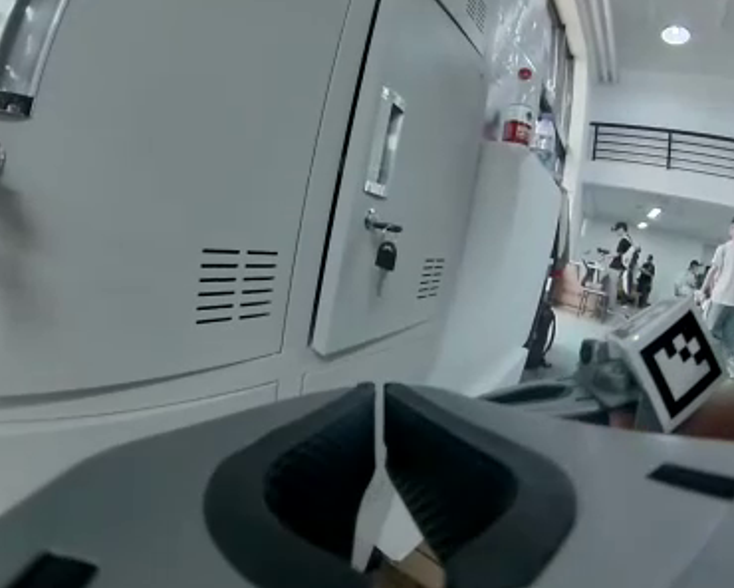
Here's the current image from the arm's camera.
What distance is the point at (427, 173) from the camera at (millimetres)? 355 millimetres or so.
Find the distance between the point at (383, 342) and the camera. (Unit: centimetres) About 41.4 centimetres from the camera.
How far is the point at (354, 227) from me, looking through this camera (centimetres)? Its depth is about 28.1 centimetres.
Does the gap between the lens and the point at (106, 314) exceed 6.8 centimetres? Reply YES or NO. YES
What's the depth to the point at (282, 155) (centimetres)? About 22.0 centimetres.
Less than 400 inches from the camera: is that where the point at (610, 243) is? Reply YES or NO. YES
